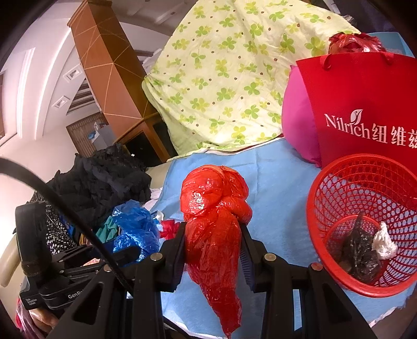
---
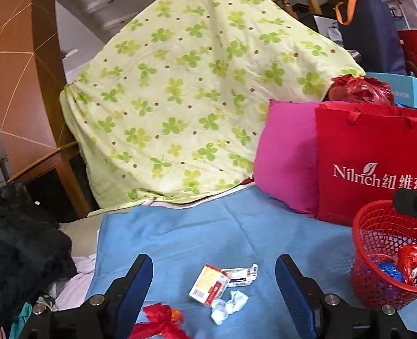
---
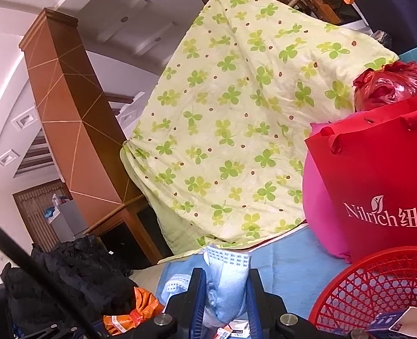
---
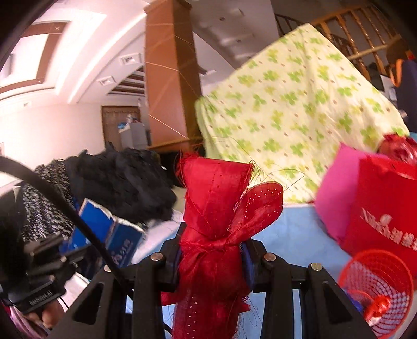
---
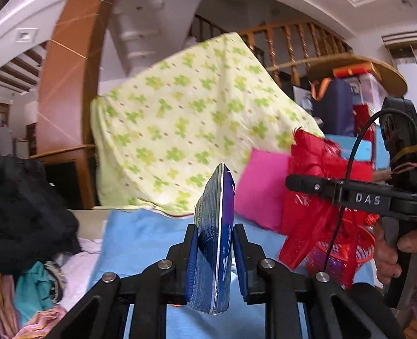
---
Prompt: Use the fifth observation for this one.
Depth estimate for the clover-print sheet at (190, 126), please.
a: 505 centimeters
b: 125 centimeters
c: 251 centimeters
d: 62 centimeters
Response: b: 125 centimeters

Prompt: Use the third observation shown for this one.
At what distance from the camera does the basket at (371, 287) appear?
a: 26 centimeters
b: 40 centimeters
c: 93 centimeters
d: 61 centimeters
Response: a: 26 centimeters

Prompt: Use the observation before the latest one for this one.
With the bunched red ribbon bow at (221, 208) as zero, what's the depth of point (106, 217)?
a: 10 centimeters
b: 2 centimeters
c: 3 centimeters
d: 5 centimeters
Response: d: 5 centimeters

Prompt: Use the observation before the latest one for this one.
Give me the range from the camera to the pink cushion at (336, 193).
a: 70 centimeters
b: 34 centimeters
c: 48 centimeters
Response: c: 48 centimeters

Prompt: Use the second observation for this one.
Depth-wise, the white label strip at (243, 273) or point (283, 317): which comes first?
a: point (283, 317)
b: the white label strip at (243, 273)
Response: a: point (283, 317)

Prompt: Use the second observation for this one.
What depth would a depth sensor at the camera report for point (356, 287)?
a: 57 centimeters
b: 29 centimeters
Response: b: 29 centimeters

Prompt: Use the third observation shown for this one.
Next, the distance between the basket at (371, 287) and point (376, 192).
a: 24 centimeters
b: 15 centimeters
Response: b: 15 centimeters

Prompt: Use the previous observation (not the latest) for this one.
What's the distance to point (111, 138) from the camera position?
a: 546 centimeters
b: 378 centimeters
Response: b: 378 centimeters

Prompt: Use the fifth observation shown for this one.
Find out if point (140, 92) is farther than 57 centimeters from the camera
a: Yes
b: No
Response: a: Yes

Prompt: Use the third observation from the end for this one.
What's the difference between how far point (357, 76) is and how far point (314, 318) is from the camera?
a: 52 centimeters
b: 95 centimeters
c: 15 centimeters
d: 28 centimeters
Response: d: 28 centimeters

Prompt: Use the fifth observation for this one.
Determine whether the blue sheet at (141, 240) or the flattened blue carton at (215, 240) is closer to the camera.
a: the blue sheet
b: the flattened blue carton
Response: b: the flattened blue carton

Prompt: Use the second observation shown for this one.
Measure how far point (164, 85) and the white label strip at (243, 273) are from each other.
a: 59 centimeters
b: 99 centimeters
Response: b: 99 centimeters

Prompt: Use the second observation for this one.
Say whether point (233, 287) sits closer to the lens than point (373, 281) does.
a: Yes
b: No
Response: b: No

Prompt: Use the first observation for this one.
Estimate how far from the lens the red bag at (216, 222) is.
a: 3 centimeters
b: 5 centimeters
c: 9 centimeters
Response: c: 9 centimeters

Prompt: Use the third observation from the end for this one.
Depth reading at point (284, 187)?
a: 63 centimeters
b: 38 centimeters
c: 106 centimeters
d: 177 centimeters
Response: c: 106 centimeters

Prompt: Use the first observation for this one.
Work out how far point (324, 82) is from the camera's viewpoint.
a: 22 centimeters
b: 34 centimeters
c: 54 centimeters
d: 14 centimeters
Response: a: 22 centimeters

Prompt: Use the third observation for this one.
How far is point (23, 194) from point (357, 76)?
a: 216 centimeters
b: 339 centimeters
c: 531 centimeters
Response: c: 531 centimeters

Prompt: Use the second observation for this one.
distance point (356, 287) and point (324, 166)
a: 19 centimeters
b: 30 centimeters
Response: b: 30 centimeters

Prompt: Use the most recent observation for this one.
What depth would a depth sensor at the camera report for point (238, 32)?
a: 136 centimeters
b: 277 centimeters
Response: a: 136 centimeters

